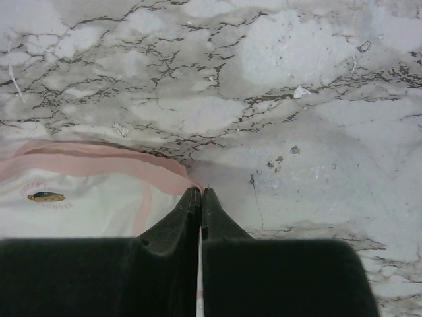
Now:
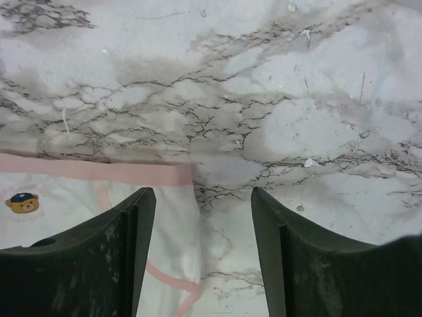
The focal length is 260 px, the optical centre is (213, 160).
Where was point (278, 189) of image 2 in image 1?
[266, 130]
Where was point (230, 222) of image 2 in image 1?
[216, 176]
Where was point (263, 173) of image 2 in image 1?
[246, 112]
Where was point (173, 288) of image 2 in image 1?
hidden
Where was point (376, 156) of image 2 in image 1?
[381, 72]
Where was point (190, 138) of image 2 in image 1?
[156, 81]
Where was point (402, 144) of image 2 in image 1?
[413, 53]
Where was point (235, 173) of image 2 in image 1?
[214, 116]
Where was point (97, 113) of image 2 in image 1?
[48, 66]
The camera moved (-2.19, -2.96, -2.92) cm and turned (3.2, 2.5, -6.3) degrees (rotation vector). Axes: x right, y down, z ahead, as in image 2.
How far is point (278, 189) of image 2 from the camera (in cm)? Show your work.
Match in image 1: (266, 130)
Lens distortion: small
Without the rotation = (266, 130) rotated by (-3.2, -2.5, 6.3) degrees = (256, 150)
Disparity in y = 150 − 189 = -39 px
Pixels from centre = 150 − 160 = -10 px
Depth = (focal length × move down − pixels from centre × move ahead) ÷ disparity = (260 × (-2.96) − (-10) × (-2.92)) ÷ (-39) = (-769.6 − 29.2) ÷ (-39) = -798.8 ÷ (-39) = 20.5 cm
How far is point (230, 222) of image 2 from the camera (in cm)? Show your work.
Match in image 1: (216, 176)
Lens distortion: small
Without the rotation = (216, 176) rotated by (-3.2, -2.5, 6.3) degrees = (202, 190)
Disparity in y = 190 − 222 = -32 px
Pixels from centre = 190 − 160 = 30 px
Depth = (focal length × move down − pixels from centre × move ahead) ÷ disparity = (260 × (-2.96) − 30 × (-2.92)) ÷ (-32) = (-769.6 − (-87.6)) ÷ (-32) = -682 ÷ (-32) = 21.3 cm
